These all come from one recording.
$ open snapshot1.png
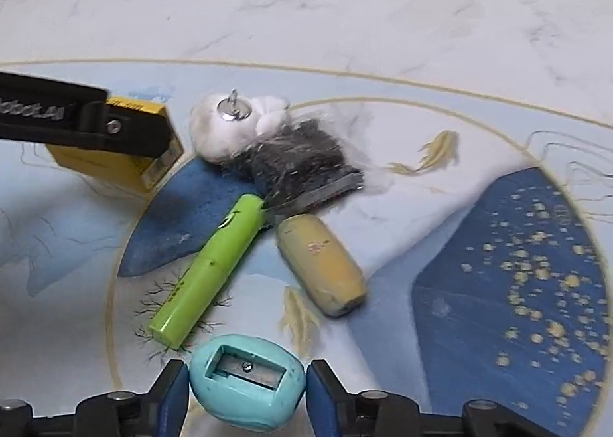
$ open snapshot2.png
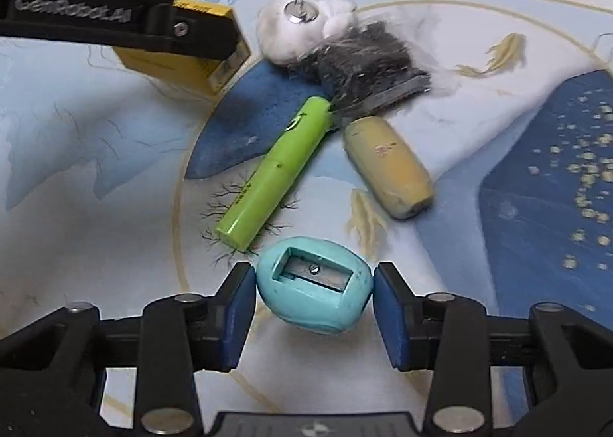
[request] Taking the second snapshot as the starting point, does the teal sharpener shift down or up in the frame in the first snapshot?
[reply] Down.
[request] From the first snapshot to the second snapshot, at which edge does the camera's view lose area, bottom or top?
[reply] Top.
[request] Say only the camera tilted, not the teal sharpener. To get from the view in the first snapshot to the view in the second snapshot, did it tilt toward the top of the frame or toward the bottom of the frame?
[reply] Toward the bottom of the frame.
